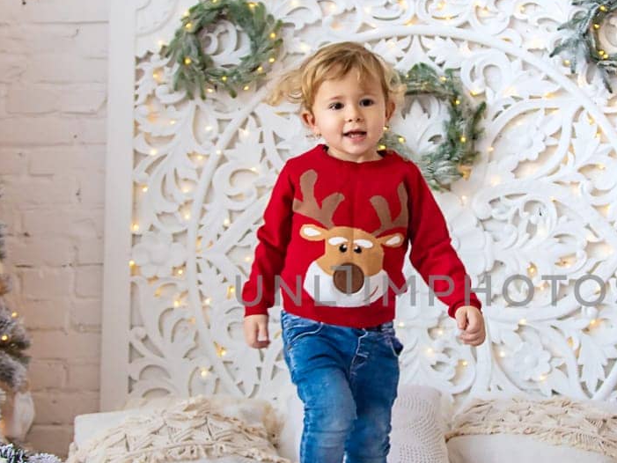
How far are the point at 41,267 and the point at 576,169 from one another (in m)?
1.53

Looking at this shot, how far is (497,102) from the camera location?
3.11 meters

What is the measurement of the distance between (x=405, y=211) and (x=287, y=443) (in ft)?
2.46

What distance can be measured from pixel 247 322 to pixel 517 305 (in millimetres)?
1180

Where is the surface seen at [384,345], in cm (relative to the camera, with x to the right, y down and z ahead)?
(14, 21, 200)

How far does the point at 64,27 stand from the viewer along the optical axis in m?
3.31

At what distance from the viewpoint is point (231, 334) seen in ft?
10.1

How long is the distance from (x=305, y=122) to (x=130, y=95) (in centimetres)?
123

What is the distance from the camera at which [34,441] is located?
3156 mm

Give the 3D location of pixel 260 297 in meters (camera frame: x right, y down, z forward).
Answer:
(-0.09, 0.12, 2.07)

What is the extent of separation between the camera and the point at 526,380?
9.74 feet

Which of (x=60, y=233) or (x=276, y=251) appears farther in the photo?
(x=60, y=233)

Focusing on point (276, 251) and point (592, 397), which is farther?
point (592, 397)

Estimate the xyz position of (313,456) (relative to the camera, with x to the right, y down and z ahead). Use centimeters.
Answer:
(1, 38, 187)

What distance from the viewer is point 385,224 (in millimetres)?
2043

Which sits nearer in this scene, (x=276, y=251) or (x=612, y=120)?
(x=276, y=251)

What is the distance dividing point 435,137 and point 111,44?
963 millimetres

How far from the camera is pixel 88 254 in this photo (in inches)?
126

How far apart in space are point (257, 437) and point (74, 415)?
86 cm

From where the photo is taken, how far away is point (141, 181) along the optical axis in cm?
319

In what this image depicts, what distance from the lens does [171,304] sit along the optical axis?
10.3 feet
